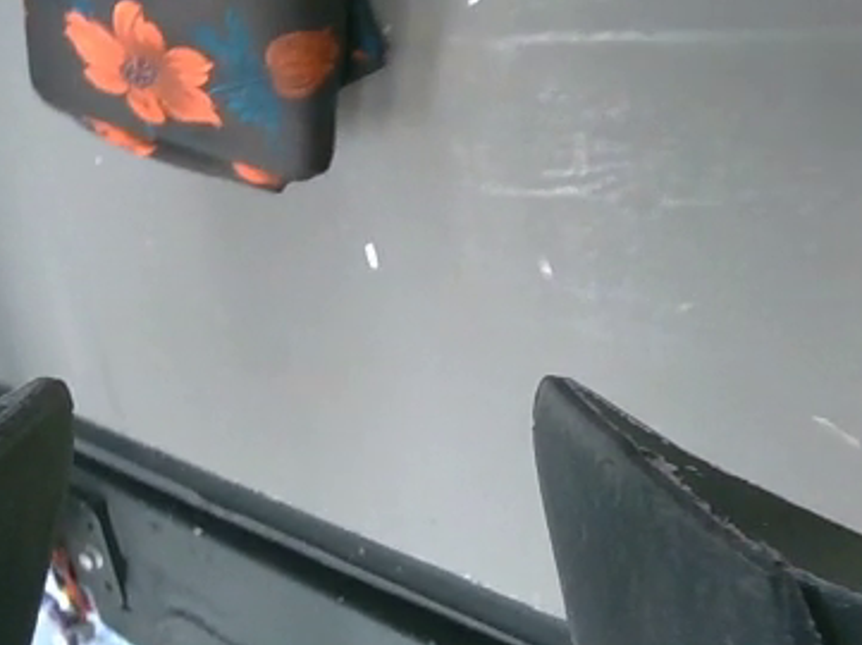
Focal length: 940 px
What side-to-side motion aligns the claw with the fabric at (199, 15)? Answer in inches. Digits only. Count right as positive.
-1
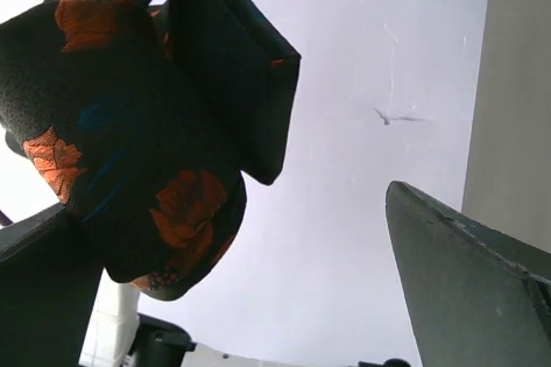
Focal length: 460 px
What side-to-side motion aligns the claw with the fabric at (141, 106)? Answer in inches. Digits only. Positive means right.
-1
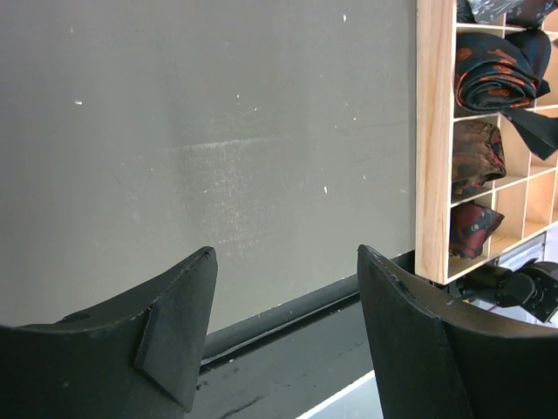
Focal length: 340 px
What side-to-side motion aligns the claw with the fabric at (473, 224)? Answer in inches. Digits only. Count right as positive.
10
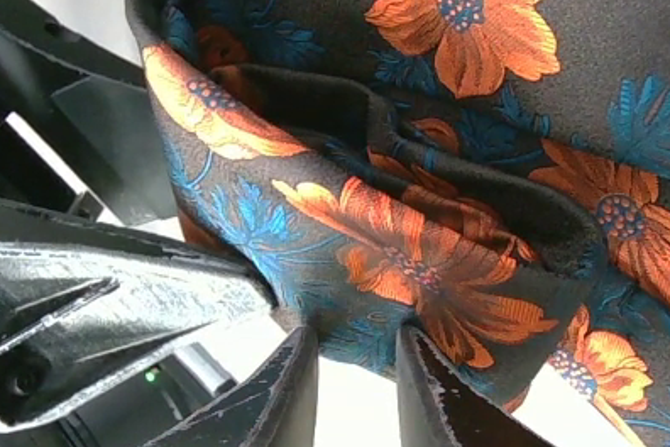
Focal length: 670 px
What side-to-side motion aligns the claw with the fabric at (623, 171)? Answer in inches. Digits only. Count right as positive.
2
